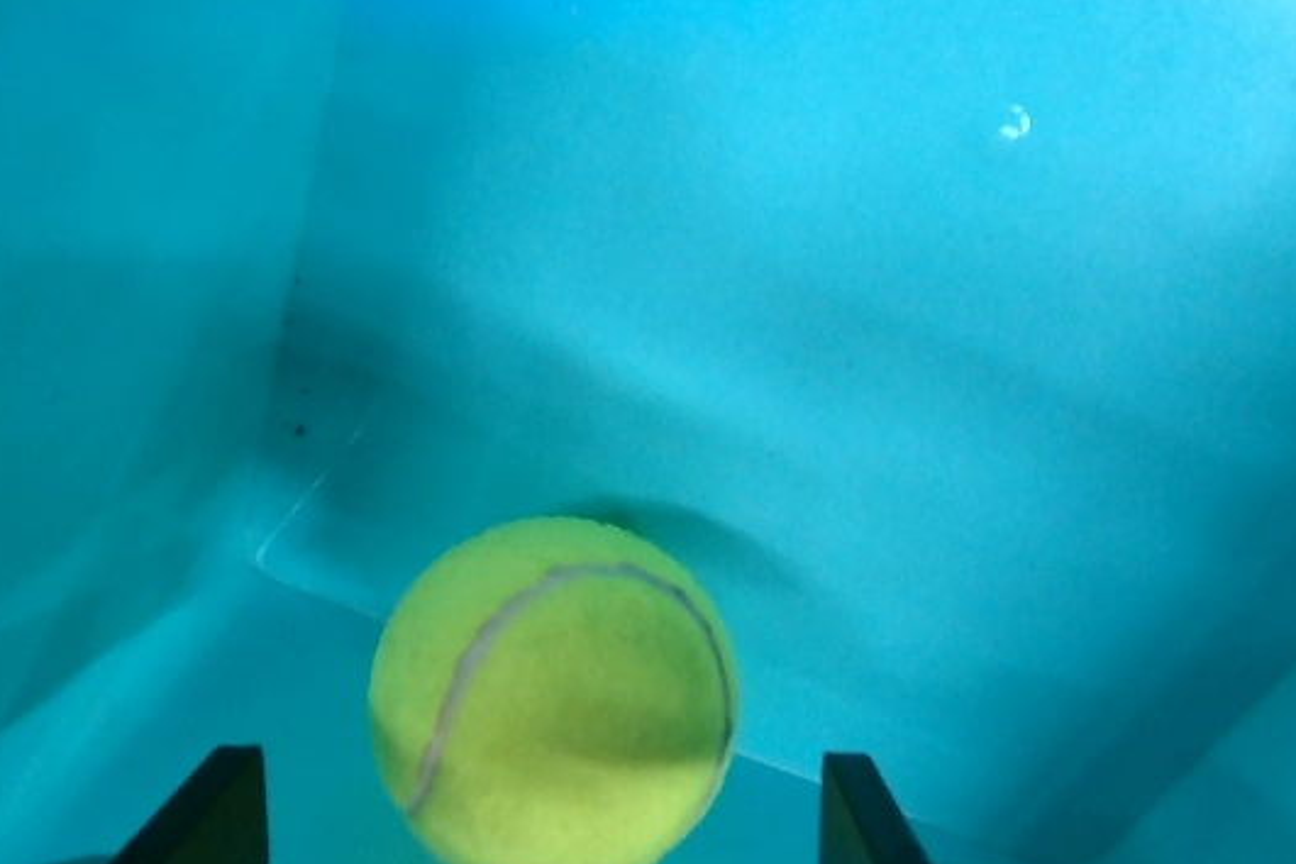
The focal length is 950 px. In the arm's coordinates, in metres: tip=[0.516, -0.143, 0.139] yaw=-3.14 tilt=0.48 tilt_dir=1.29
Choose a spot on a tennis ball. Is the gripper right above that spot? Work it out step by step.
Tennis ball: pixel (550, 704)
Where the gripper would land: (554, 761)
Offset right in the image ≈ -0.001 m
Offset up in the image ≈ 0.008 m
Image right, in the arm's axes = (cos(yaw), sin(yaw)) = (cos(-3.14), sin(-3.14)) = (-1.000, -0.002)
Image up, in the arm's axes = (-sin(yaw), cos(yaw)) = (0.002, -1.000)
Move = offset right × image right + offset up × image up = -0.001 × (-1.000, -0.002) + 0.008 × (0.002, -1.000) = (0.001, -0.008) m
Target = tip + move = (0.516, -0.143) + (0.001, -0.008) = (0.517, -0.151) m
Distance to move = √(0.001² + (-0.008)²) = 0.008 m
Lined up (within 0.02 m)? 0.008 < 0.02, so yes
